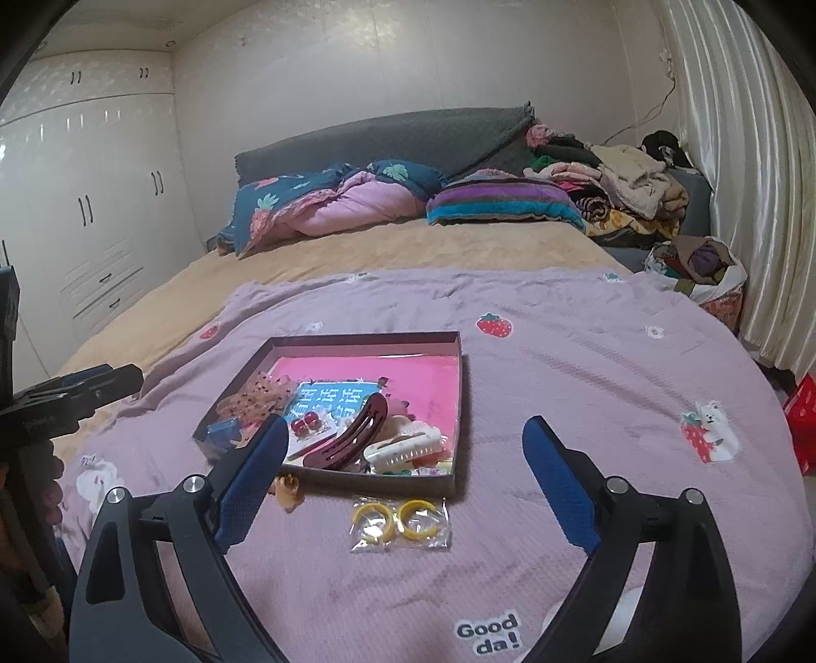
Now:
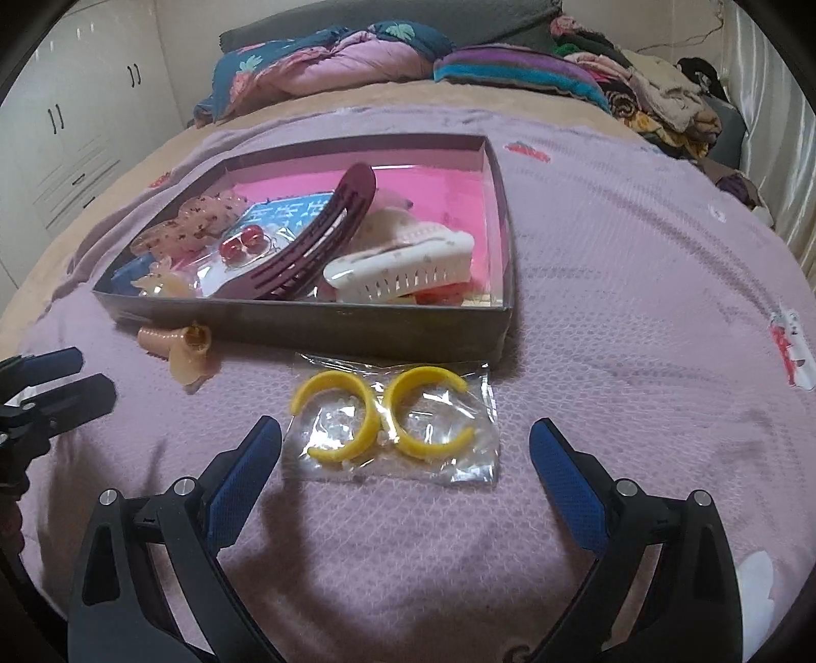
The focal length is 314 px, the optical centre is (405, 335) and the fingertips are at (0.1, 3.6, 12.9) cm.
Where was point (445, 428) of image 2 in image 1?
[425, 525]
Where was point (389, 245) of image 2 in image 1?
[396, 436]
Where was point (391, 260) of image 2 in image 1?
[398, 447]
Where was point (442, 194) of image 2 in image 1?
[429, 383]
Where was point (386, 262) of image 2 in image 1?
[395, 449]
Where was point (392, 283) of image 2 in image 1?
[399, 458]
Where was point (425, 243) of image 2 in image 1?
[415, 436]
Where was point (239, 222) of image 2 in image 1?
[295, 398]
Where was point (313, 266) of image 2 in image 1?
[357, 449]
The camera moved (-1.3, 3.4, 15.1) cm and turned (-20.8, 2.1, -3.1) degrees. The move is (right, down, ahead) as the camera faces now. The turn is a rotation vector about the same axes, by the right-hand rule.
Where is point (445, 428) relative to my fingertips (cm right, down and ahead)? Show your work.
In image 1: (425, 525)
Lens distortion: too large to triangulate
Depth ≈ 11.7 cm
Right of the camera = (x - centre x) × depth / focal length = (445 - 405) × 11.7 / 314 = 1.5 cm
Down from the camera = (y - centre y) × depth / focal length = (428 - 335) × 11.7 / 314 = 3.5 cm
Offset = (right, down, depth) - fingertips = (1.5, 3.5, 11.7) - (0.1, 3.6, 12.9) = (1.4, -0.1, -1.2) cm
Between the fingers? yes
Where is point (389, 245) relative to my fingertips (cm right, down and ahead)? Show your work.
In image 1: (396, 436)
Lens distortion: too large to triangulate
Depth ≈ 15.3 cm
Right of the camera = (x - centre x) × depth / focal length = (389 - 405) × 15.3 / 314 = -0.8 cm
Down from the camera = (y - centre y) × depth / focal length = (245 - 335) × 15.3 / 314 = -4.4 cm
Offset = (right, down, depth) - fingertips = (-0.8, -4.4, 15.3) - (0.1, 3.6, 12.9) = (-0.9, -8.0, 2.4) cm
Between the fingers? no
